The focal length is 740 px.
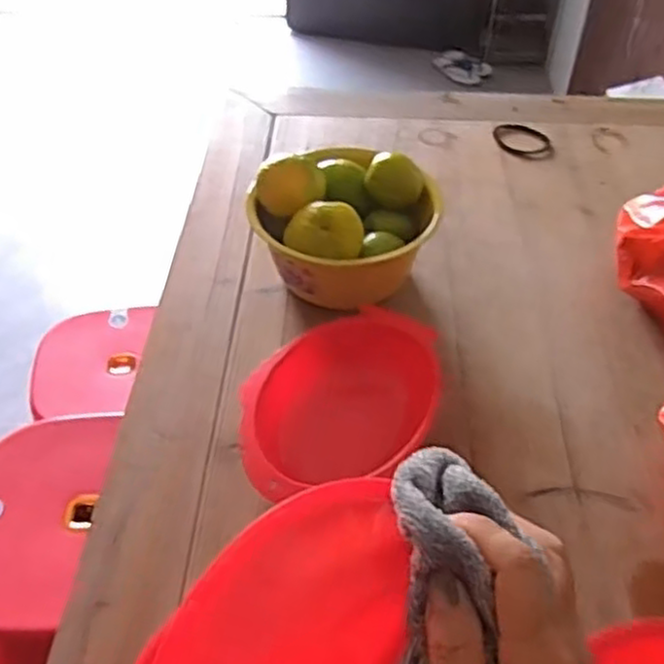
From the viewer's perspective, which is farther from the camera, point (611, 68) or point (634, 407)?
point (611, 68)

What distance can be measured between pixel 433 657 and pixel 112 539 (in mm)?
347

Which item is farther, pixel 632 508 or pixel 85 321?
pixel 85 321

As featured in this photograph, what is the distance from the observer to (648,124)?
96.2 centimetres

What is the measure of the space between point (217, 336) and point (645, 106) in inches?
27.32

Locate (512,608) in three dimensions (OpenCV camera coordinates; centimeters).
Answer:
(6.8, 10.4, 27.7)

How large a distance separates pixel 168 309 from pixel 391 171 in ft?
0.848

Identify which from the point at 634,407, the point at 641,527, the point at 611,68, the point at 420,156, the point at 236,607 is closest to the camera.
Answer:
the point at 236,607

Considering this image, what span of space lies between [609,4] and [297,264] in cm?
194.1

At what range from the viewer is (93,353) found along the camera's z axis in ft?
3.958

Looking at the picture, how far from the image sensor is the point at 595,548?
1.822 feet

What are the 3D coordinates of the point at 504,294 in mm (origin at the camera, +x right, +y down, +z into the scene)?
(171, -37, 744)

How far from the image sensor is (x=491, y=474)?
2.026ft

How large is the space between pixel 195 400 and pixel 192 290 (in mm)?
149

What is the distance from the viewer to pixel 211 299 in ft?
2.441

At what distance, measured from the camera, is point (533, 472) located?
1.993 feet

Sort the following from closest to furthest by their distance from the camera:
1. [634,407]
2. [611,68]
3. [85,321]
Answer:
[634,407] < [85,321] < [611,68]

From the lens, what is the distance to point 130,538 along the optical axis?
55.8 cm

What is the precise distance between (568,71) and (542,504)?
2.262m

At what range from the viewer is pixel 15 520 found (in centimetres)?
81.3

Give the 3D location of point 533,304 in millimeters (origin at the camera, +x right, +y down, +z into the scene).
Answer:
(197, -26, 731)

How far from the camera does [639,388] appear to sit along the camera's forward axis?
659 millimetres

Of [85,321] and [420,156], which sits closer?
[420,156]
